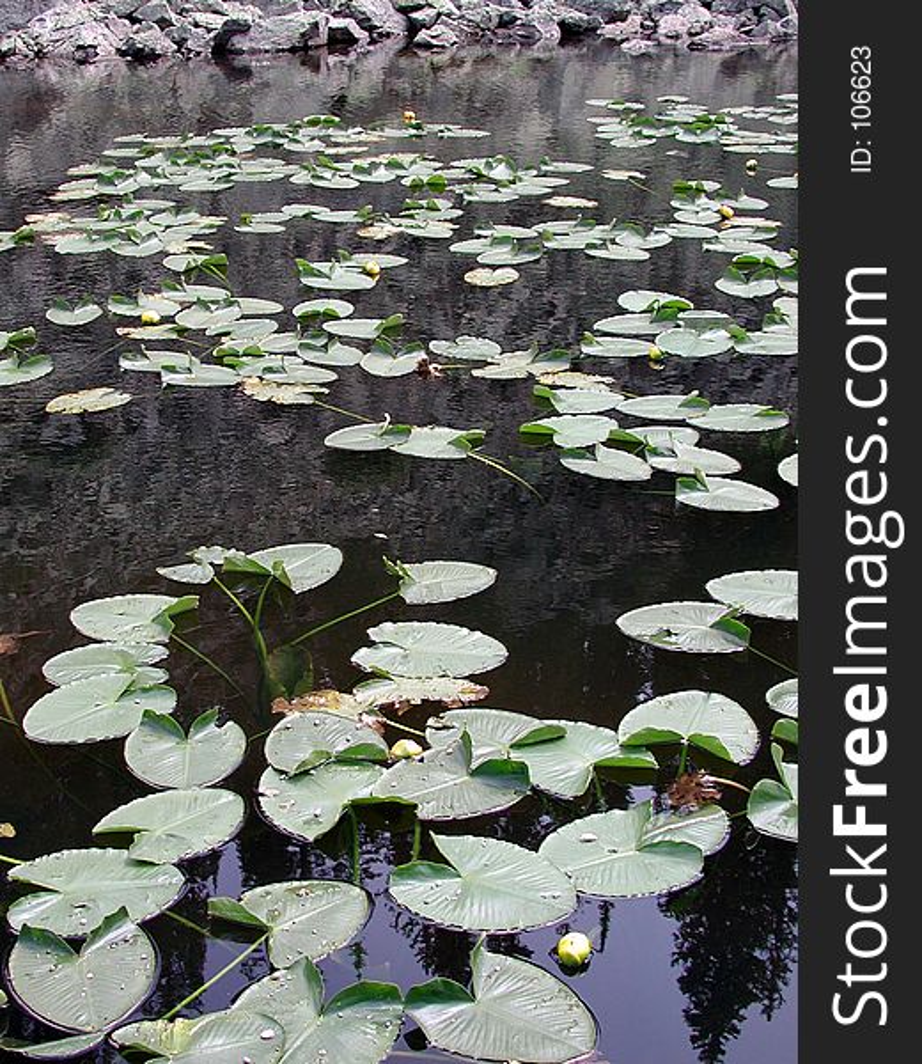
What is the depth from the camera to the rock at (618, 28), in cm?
921.9
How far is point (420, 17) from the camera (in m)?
8.84
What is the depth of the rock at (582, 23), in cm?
931.2
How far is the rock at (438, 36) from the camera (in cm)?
853.9
